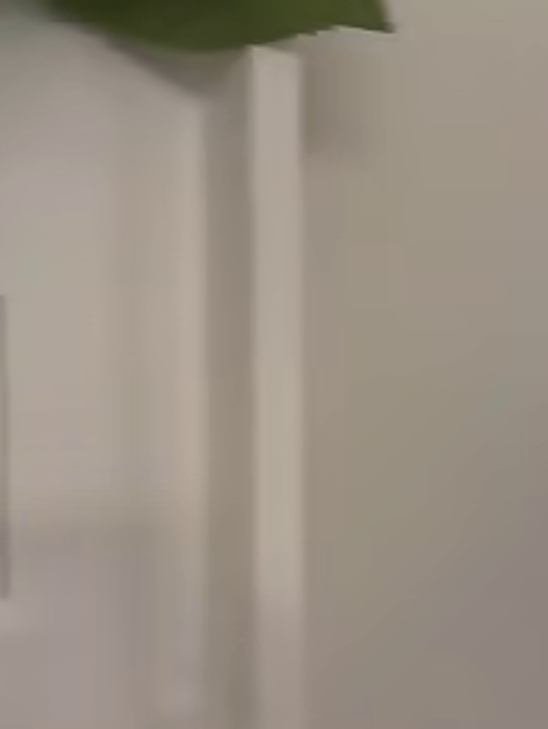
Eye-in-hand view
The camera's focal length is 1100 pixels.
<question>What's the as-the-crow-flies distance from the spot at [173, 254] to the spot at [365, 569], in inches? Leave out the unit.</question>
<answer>4.2</answer>
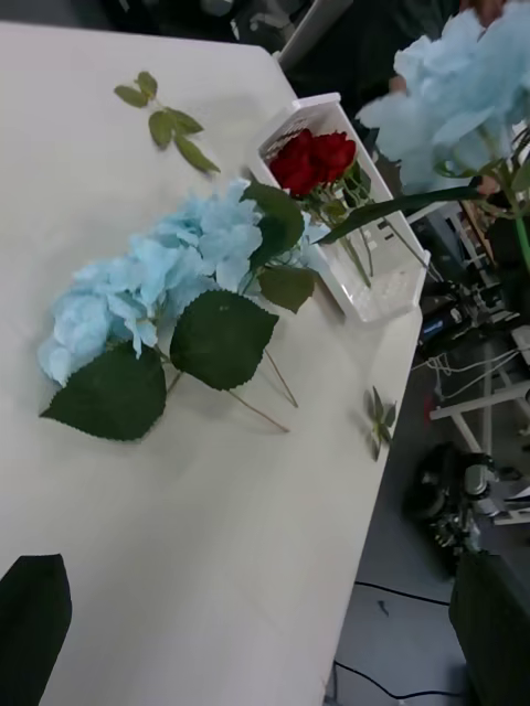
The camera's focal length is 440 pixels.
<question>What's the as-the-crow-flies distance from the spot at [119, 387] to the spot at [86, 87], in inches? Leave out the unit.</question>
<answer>14.6</answer>
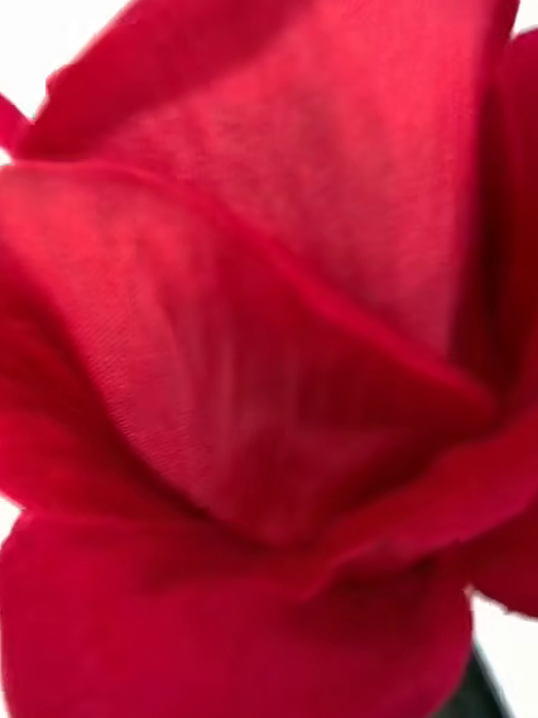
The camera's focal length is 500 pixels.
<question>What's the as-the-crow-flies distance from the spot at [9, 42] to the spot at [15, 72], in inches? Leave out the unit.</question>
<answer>0.2</answer>
